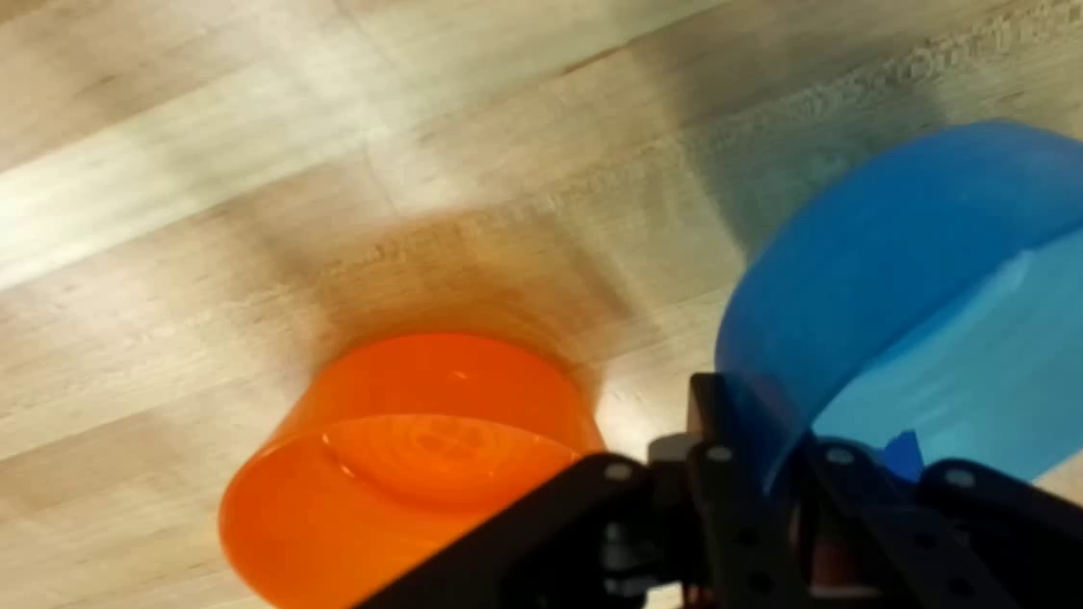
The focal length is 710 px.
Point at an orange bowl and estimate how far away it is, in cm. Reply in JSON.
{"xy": [434, 406], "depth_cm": 18.3}
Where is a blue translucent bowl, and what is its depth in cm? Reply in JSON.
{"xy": [921, 290], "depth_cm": 12.0}
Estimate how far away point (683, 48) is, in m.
0.167
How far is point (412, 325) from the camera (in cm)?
21.4
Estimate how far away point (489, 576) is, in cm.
9.3
